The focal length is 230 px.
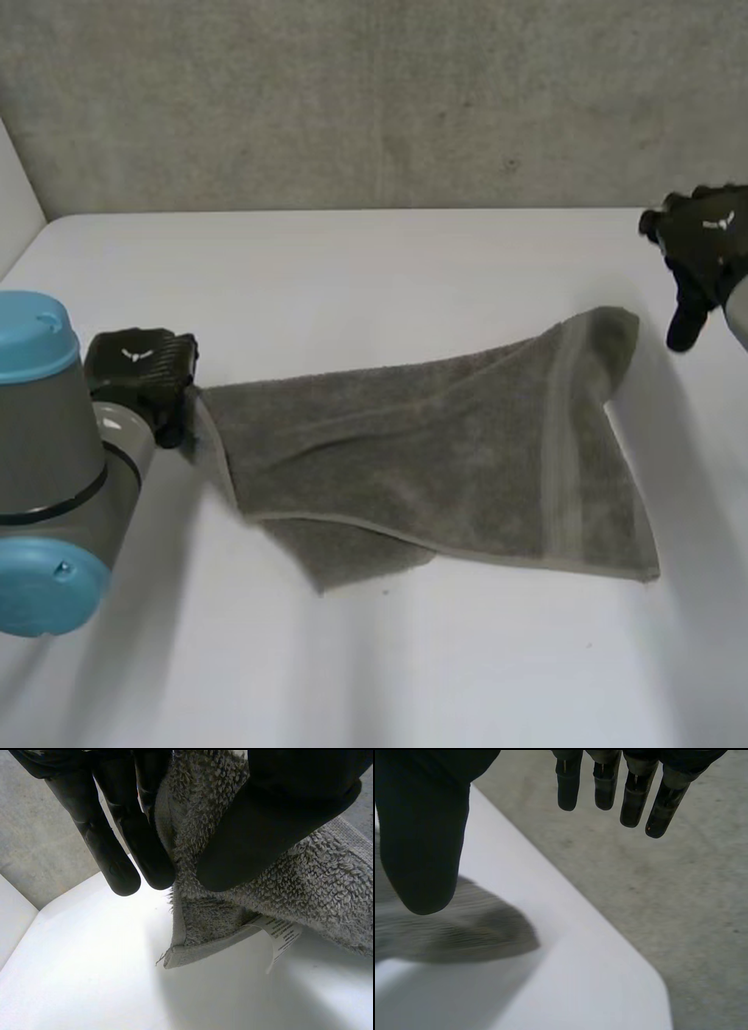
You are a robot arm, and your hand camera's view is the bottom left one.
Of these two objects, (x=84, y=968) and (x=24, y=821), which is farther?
(x=24, y=821)

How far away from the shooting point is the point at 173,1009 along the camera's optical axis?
17.4cm

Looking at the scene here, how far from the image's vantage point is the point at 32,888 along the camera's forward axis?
623 millimetres

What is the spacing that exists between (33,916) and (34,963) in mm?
290

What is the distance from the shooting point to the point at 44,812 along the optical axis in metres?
0.562

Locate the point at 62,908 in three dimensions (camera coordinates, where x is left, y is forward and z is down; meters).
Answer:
(0.290, 0.533, 0.037)

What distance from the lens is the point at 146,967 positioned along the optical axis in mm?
226

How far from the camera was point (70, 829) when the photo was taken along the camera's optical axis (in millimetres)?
591

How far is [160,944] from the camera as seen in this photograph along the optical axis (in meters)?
0.248

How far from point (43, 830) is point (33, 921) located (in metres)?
0.233

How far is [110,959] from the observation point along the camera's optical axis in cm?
26.5

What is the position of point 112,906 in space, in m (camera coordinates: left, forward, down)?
(0.128, 0.394, 0.024)

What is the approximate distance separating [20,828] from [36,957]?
1.196 feet

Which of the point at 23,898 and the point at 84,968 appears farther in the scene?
the point at 23,898

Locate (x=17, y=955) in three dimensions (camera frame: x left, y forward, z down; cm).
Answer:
(32.5, 43.4, 12.2)

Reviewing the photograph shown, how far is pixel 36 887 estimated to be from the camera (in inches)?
24.61

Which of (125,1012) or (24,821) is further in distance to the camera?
(24,821)

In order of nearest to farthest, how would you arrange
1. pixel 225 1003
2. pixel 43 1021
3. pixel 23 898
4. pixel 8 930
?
1. pixel 225 1003
2. pixel 43 1021
3. pixel 8 930
4. pixel 23 898

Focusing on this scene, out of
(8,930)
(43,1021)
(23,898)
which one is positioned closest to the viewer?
(43,1021)

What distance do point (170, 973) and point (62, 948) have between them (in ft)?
0.753

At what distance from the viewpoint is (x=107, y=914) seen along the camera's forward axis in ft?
1.231

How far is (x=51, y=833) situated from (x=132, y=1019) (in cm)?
56.3

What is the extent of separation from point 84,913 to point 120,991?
0.830 feet
